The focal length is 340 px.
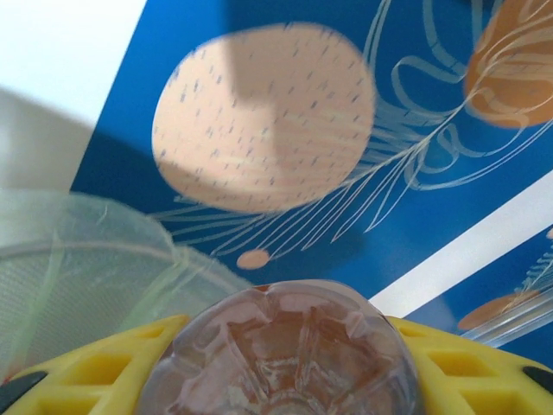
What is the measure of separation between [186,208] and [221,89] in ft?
0.376

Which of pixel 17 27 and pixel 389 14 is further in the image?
pixel 389 14

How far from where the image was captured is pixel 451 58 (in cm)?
24.4

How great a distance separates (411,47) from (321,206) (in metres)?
0.156

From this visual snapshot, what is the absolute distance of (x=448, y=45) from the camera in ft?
0.774

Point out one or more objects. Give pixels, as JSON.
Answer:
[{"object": "clear brownish plastic bottle", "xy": [286, 346]}]

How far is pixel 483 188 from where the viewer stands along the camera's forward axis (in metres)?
0.365

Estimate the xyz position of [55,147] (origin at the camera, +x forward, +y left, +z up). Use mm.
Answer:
(228, 150, 40)

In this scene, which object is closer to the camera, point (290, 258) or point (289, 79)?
point (289, 79)

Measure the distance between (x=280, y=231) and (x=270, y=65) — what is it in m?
0.173

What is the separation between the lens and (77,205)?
0.192 meters

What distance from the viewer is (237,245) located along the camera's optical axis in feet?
1.143

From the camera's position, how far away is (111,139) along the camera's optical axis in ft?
0.766

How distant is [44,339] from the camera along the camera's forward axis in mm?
234

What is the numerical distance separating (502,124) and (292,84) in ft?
0.677

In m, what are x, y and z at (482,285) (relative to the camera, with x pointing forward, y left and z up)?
(0.562, -0.343, -0.131)

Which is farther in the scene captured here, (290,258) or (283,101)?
(290,258)

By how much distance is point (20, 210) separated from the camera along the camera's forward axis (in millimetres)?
173
